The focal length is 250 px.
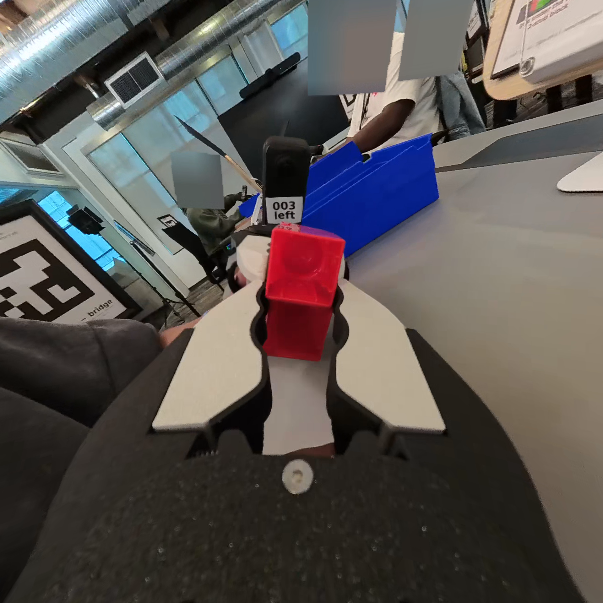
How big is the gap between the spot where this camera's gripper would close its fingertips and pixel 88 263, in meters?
0.664

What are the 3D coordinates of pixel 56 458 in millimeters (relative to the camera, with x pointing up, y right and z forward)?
(-160, -251, 259)

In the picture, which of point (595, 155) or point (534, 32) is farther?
point (595, 155)

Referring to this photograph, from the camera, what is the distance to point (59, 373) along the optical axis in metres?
0.313

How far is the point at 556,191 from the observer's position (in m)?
0.287

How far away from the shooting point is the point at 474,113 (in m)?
1.080

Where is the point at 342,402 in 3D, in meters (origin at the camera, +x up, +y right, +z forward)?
(-0.028, 0.011, 0.069)

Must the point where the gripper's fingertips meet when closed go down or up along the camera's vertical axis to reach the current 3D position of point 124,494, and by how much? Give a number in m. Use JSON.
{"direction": "down", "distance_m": 0.048}

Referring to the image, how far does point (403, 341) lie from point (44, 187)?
16.761 feet

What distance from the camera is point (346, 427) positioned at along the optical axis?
0.074 m

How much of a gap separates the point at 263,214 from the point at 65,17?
3562 mm

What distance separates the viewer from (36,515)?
0.228m

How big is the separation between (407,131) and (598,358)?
1250mm

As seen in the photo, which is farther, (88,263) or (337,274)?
(88,263)

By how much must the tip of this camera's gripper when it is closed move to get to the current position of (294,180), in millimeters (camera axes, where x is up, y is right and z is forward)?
(111, -6, 108)

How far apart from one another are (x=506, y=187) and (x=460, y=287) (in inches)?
8.72

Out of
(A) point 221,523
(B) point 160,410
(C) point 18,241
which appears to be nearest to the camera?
(A) point 221,523

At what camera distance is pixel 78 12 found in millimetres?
2153

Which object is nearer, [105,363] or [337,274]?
[337,274]

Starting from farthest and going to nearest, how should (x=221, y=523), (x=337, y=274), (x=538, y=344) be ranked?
(x=538, y=344)
(x=337, y=274)
(x=221, y=523)

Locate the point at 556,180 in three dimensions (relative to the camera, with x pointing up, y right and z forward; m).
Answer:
(0.145, 0.305, 0.303)

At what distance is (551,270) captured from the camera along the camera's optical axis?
0.208 meters

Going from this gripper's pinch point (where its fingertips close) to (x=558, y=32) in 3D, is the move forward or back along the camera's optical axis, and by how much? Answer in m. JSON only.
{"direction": "forward", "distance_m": 0.065}

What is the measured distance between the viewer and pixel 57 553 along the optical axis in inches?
1.68

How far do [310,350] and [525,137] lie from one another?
0.598 meters

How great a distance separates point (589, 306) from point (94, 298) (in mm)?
789

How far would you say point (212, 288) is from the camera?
4332mm
